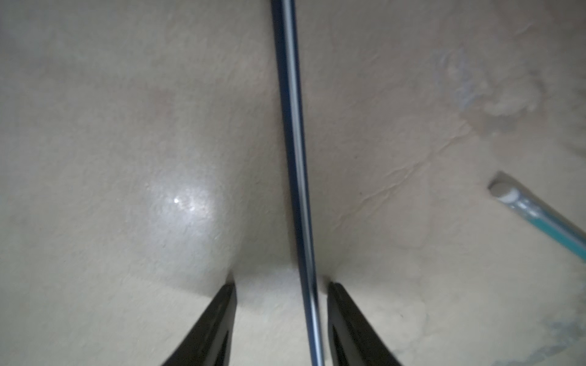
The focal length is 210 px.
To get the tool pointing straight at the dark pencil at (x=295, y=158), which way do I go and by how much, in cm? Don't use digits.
zero centimetres to the right, then six centimetres up
